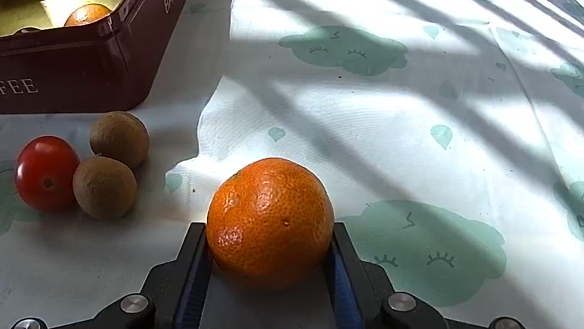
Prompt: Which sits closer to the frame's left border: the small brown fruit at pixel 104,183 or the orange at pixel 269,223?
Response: The small brown fruit.

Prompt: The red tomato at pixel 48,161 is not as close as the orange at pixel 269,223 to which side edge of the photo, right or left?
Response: Right.

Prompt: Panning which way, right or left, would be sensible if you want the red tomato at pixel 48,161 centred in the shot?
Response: Left.

